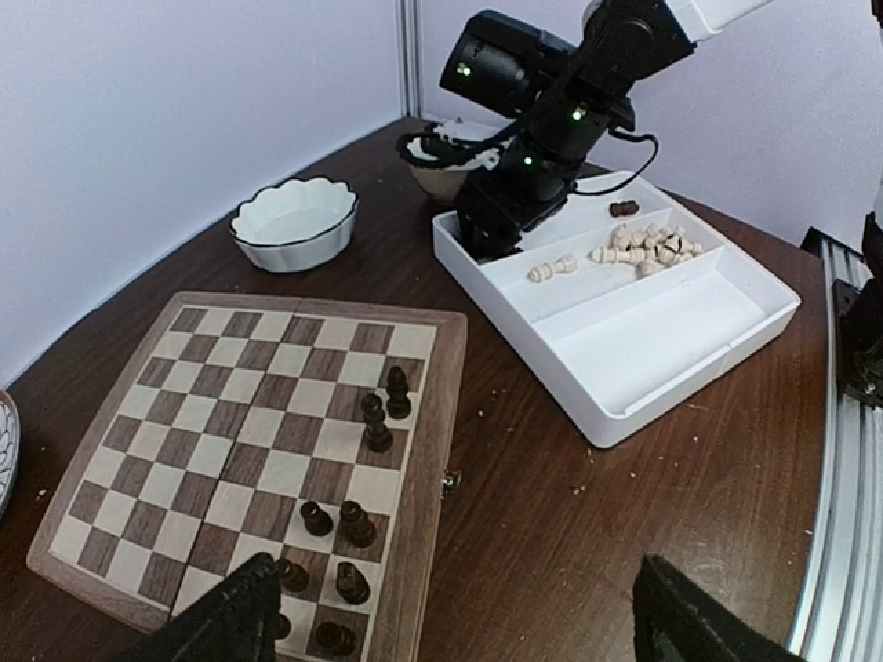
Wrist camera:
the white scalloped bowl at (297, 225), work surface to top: 4 cm
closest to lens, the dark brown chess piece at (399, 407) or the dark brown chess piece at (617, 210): the dark brown chess piece at (399, 407)
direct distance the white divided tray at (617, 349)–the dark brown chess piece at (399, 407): 19 cm
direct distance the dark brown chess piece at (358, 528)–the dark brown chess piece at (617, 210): 45 cm
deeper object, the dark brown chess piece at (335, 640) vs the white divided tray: the white divided tray
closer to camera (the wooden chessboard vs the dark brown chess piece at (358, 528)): the dark brown chess piece
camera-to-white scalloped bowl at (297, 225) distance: 50 cm
